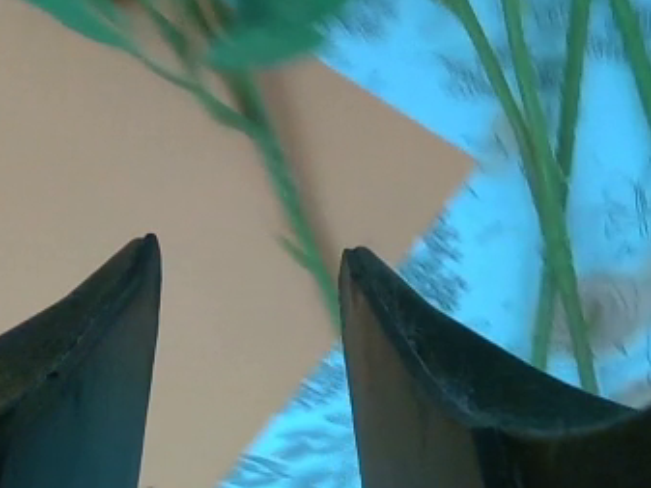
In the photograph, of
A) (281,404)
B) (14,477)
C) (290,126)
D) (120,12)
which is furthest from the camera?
(281,404)

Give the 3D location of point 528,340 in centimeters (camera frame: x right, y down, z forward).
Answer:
(6.4, 3.0, 25.1)

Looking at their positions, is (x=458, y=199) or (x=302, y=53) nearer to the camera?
(x=302, y=53)

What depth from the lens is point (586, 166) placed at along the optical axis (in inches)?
8.78

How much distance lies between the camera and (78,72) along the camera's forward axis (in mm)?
212

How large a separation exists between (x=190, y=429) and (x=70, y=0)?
0.510ft

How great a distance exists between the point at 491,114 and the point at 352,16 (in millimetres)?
48

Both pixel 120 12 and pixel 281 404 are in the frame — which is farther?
pixel 281 404

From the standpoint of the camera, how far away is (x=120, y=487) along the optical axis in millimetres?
108

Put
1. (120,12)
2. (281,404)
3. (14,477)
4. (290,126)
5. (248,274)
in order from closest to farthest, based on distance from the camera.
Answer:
(14,477) → (120,12) → (290,126) → (248,274) → (281,404)

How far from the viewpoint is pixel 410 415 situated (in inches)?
3.29

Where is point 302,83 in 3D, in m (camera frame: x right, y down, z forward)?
(-0.007, -0.046, 0.213)

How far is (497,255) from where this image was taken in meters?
0.237

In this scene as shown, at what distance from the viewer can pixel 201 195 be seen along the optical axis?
230 millimetres

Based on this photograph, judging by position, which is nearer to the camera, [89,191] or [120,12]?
[120,12]

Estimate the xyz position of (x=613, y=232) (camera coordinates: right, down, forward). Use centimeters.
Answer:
(8.4, -0.4, 23.3)

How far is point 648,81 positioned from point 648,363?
0.093 m

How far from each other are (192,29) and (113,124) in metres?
0.042

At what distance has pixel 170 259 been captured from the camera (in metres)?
0.241

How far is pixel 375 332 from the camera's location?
0.105 metres

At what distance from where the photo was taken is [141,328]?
0.403 feet

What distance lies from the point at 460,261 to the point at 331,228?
41 mm
